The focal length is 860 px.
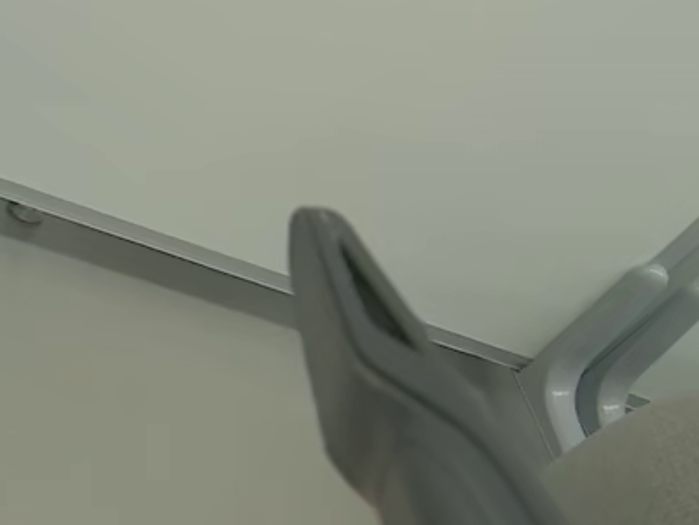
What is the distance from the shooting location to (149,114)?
2.240 ft

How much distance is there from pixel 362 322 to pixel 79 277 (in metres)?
0.739

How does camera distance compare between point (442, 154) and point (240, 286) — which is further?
point (240, 286)

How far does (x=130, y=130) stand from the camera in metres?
0.688

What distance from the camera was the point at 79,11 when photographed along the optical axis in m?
0.603

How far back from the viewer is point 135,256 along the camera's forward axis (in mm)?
854

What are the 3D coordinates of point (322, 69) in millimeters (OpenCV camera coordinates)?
(-19, -155, 691)

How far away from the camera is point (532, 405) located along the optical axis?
0.990 metres

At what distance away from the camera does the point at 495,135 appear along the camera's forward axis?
77.6 centimetres

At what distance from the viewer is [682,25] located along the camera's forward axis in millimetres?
740

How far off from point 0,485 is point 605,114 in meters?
0.575

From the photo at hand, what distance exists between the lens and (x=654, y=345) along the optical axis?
1005mm

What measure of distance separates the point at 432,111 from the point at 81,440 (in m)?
0.395

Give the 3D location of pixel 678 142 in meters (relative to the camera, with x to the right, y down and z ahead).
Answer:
(0.274, -0.106, 0.827)

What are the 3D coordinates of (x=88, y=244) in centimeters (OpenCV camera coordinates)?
(-25.5, -1.7, 82.8)

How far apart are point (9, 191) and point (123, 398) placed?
207mm

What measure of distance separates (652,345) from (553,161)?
288 millimetres

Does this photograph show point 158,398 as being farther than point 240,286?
No

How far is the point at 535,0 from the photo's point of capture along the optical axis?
0.694m

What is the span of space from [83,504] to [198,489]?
108 millimetres
